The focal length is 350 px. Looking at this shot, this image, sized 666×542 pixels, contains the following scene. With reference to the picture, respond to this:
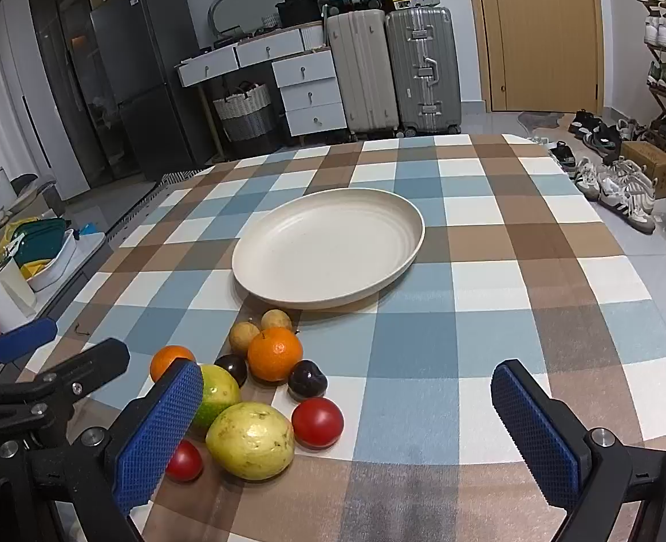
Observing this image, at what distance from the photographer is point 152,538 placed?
17.7 cm

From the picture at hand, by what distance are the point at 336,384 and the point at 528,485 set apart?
6.43 inches

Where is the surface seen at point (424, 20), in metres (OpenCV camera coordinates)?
(0.524, -1.467, 1.635)

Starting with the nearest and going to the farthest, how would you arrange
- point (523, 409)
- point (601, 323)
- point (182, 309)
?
1. point (523, 409)
2. point (601, 323)
3. point (182, 309)

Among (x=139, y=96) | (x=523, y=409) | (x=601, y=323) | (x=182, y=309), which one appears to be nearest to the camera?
(x=523, y=409)

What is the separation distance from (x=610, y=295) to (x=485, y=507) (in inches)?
9.27

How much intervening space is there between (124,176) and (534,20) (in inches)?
148.77

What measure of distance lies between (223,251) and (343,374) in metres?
0.269

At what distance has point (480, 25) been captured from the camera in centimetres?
194.9

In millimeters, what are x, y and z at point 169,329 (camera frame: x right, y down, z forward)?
(-181, 65, 357)

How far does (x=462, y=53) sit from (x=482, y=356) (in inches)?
104.82

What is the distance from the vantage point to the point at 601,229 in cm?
33.7

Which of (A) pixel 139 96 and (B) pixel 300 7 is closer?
(B) pixel 300 7

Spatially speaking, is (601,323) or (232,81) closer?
(601,323)

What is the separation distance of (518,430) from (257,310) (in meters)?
0.302

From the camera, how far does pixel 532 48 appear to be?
6.432 feet

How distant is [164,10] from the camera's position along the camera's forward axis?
1816mm

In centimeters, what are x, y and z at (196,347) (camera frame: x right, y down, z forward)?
(-13.7, 7.6, 32.9)

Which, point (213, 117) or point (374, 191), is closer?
point (374, 191)

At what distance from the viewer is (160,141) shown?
237.6 cm

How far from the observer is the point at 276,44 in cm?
184.8

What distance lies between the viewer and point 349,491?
0.197m

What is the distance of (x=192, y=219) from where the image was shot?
57.3cm
